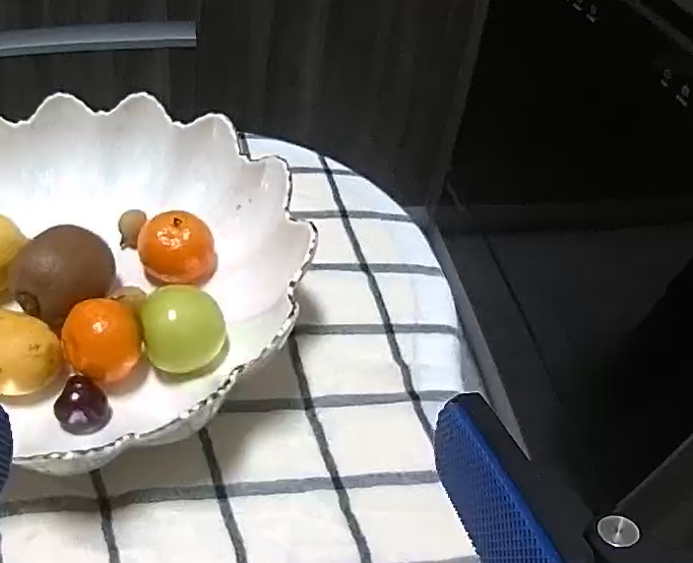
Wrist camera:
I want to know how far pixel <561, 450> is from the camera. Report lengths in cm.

73.6 cm.

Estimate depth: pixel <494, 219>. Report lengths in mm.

Close to 890 mm.

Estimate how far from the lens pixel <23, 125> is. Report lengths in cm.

Looks like 39.7 cm.

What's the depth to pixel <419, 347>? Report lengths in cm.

The camera is 39.4 cm from pixel <419, 347>.

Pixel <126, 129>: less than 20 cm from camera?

no

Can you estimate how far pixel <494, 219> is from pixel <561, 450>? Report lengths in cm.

Around 34.0 cm, point to point.

